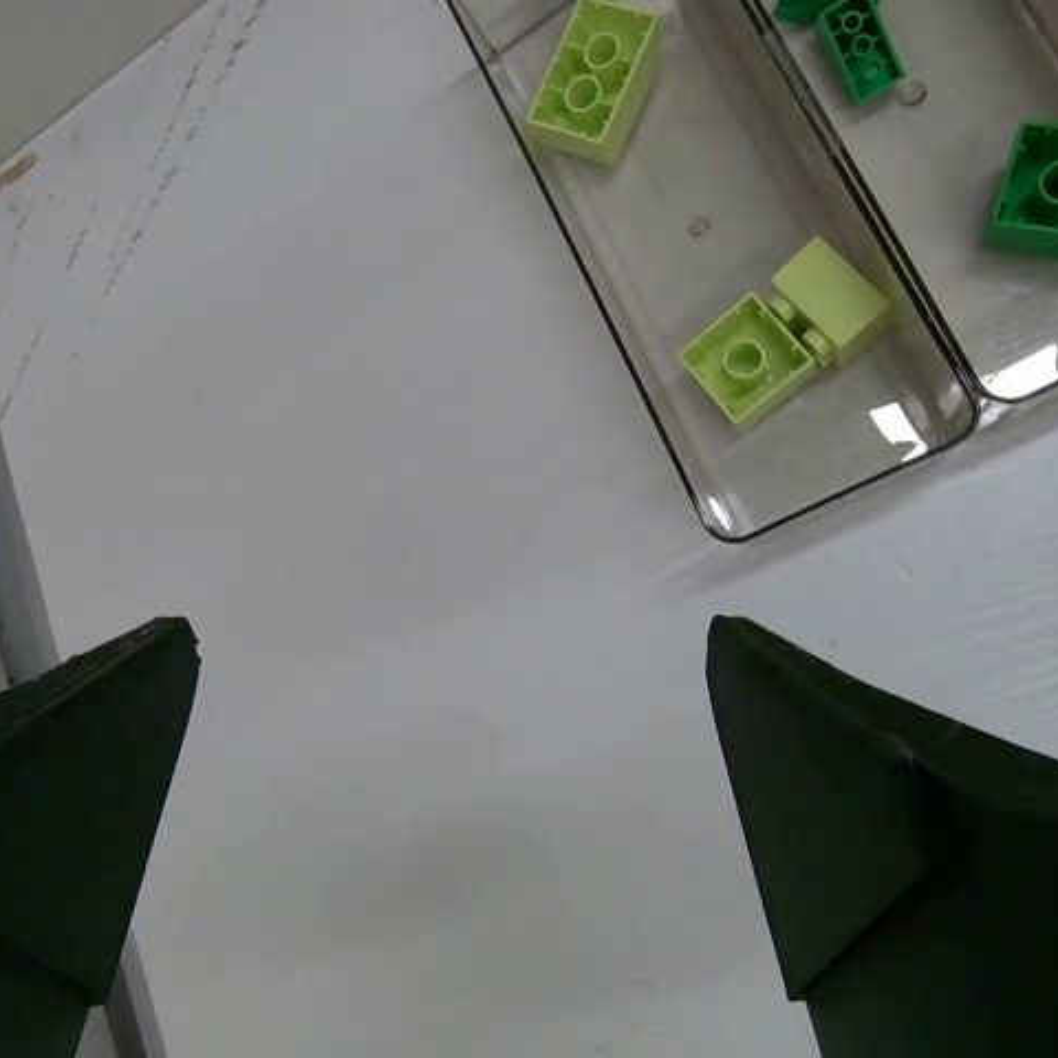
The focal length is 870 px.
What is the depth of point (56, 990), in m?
0.10
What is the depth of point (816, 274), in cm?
26.3
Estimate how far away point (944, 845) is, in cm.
7.5
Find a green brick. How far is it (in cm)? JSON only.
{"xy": [591, 98], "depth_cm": 31.2}
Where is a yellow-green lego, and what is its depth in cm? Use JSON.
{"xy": [827, 303], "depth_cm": 26.2}
